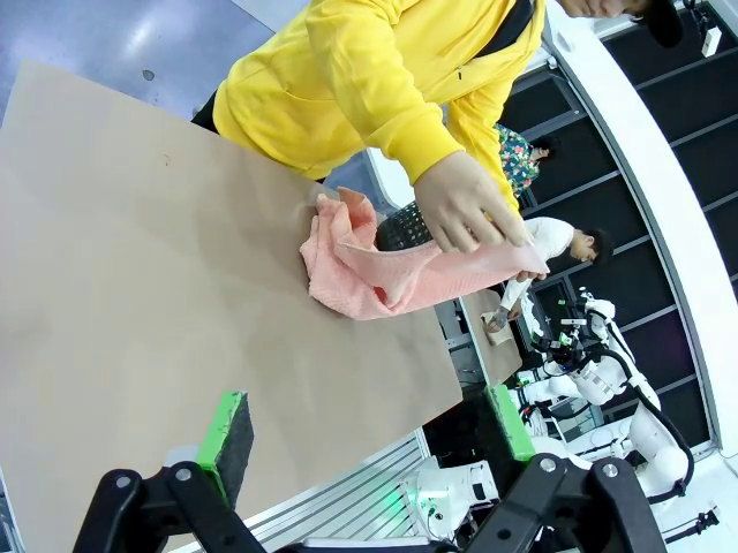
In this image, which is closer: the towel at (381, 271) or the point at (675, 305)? the towel at (381, 271)
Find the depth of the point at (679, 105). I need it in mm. 2620 millimeters
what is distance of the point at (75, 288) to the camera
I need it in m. 0.358 meters
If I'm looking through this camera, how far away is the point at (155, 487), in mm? 90 millimeters
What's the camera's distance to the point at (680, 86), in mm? 2599 millimeters
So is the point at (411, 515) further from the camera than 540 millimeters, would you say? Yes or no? yes
